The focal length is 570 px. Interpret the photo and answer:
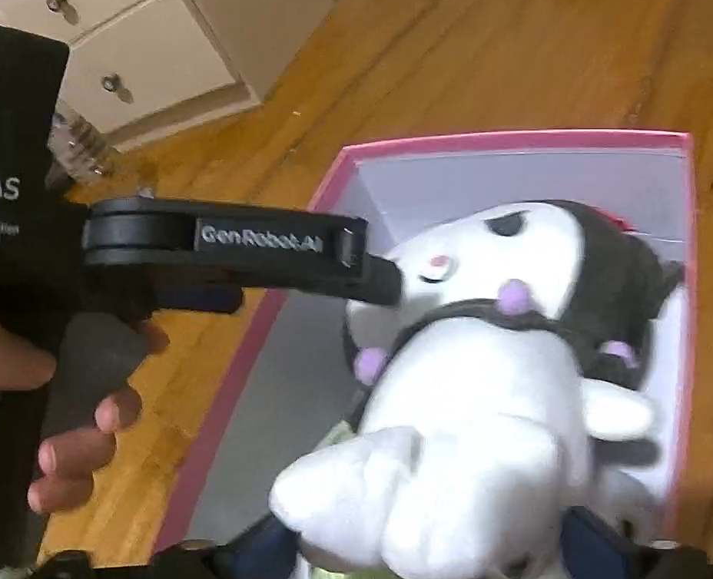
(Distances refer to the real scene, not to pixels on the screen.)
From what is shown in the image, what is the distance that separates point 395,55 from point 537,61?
0.18m

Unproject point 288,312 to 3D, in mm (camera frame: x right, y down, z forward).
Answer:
(-32, 11, 273)

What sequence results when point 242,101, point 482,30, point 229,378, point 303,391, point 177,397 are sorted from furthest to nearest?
point 242,101, point 482,30, point 177,397, point 303,391, point 229,378

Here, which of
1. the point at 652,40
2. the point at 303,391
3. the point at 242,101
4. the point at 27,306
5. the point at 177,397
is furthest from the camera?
the point at 242,101

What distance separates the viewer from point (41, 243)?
13.8 cm

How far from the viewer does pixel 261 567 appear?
9.5 centimetres

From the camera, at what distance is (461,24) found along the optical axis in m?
0.64

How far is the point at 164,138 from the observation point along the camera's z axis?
77.1 centimetres

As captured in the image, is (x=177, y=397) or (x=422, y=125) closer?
(x=177, y=397)

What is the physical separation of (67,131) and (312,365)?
0.46 meters

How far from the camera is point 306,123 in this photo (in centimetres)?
60.7

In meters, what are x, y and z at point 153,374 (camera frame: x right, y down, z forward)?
(-0.168, 0.064, 0.446)

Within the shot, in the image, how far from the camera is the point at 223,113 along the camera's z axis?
730mm

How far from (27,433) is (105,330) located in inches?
1.59

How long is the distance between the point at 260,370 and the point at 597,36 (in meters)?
0.49

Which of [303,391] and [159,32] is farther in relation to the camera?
[159,32]

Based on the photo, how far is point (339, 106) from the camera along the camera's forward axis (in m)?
0.60

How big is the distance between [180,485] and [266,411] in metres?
0.06

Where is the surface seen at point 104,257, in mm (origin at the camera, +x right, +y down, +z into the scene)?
(-67, -10, 142)

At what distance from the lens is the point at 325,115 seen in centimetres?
60.2

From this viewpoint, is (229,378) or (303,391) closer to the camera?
(229,378)

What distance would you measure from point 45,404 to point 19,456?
1.8 centimetres

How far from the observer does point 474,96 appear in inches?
20.29
